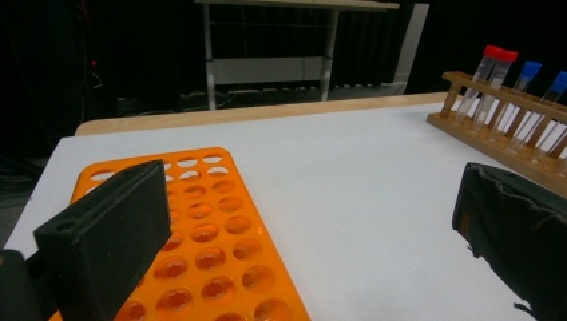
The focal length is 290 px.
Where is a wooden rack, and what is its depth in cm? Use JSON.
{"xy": [540, 170], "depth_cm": 35.6}
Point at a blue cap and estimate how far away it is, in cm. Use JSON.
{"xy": [532, 66], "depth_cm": 34.9}
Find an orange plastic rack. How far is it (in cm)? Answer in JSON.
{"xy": [217, 278], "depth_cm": 16.3}
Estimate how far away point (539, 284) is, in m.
0.064
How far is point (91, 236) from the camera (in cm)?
5.7
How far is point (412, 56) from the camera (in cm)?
267.3
